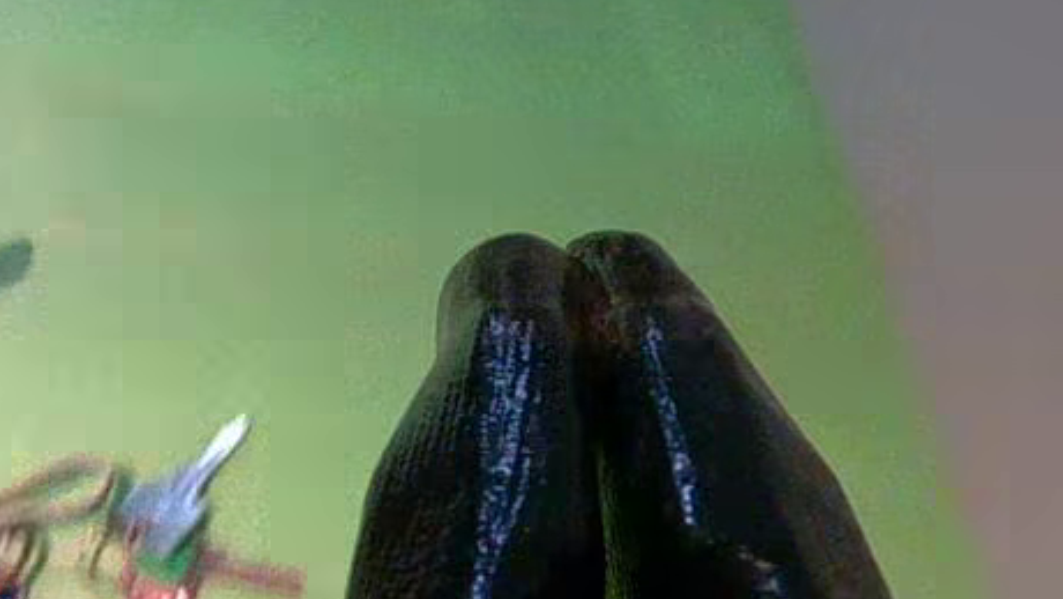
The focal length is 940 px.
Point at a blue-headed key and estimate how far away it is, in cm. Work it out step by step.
Location: (160, 507)
Endpoints: (139, 534), (248, 424)
Size in the image = sqrt((248 - 139)^2 + (534 - 424)^2) = 155 px
Real size ≈ 4.1 cm
Depth = focal length * real size / size in the image = 940 * 4.1 / 155 = 24.9 cm
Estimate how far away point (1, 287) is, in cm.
28.6
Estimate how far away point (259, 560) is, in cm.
25.2
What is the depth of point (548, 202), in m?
0.361
